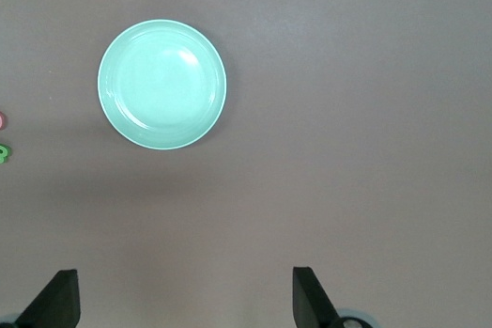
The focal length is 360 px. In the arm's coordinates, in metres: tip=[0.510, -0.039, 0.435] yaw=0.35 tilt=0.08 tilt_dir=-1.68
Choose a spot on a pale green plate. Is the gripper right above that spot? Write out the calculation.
Pale green plate: pixel (162, 77)
Spot straight below the gripper: (209, 129)
Error right in the picture ≈ -0.074 m
Error up in the picture ≈ 0.084 m
Picture right, in the arm's axes = (cos(yaw), sin(yaw)) = (cos(0.35), sin(0.35)) = (0.939, 0.343)
Picture up, in the arm's axes = (-sin(yaw), cos(yaw)) = (-0.343, 0.939)
Move = error right · picture right + error up · picture up = -0.074 · (0.939, 0.343) + 0.084 · (-0.343, 0.939) = (-0.098, 0.053) m
New position = tip + move = (0.510, -0.039) + (-0.098, 0.053) = (0.412, 0.014) m
Length of the move = √((-0.098)² + 0.053²) = 0.111 m
Lined up (within 0.02 m)? 0.111 ≥ 0.02, so no
